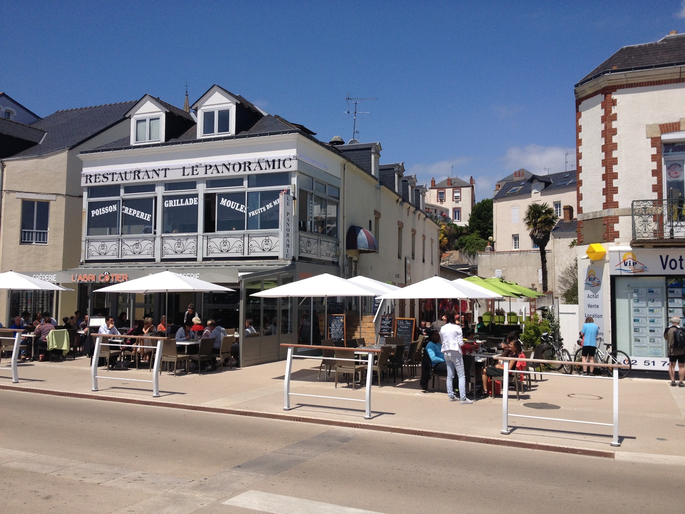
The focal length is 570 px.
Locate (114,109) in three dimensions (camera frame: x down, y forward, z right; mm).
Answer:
(-7148, 27641, -10996)

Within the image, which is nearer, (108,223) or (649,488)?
(649,488)

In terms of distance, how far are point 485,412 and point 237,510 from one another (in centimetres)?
616

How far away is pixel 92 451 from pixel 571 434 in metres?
6.82

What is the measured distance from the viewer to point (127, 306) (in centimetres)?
2177

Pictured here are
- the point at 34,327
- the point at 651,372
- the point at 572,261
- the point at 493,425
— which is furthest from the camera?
the point at 572,261

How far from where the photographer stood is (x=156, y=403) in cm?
1093

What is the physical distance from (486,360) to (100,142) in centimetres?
1970

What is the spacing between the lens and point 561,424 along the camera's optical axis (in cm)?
941

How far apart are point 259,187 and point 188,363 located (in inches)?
290

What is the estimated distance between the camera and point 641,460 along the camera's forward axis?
743 centimetres

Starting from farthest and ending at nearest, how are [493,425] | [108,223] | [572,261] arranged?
[572,261]
[108,223]
[493,425]

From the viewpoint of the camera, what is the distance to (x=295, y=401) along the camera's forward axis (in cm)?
1119

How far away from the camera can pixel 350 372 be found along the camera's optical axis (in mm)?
12984

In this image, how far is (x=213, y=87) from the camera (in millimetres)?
21438

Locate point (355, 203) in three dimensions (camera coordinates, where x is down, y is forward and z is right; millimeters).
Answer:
(-2315, 24641, 581)

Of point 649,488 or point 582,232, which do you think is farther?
point 582,232

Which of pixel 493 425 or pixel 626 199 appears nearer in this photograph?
pixel 493 425

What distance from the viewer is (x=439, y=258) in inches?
1639

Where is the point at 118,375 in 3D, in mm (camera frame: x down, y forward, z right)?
(3013, 14508, -5674)

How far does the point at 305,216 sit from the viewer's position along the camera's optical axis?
20.7 meters

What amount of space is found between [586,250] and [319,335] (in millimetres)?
9513

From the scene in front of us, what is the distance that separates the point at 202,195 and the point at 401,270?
13.3 metres
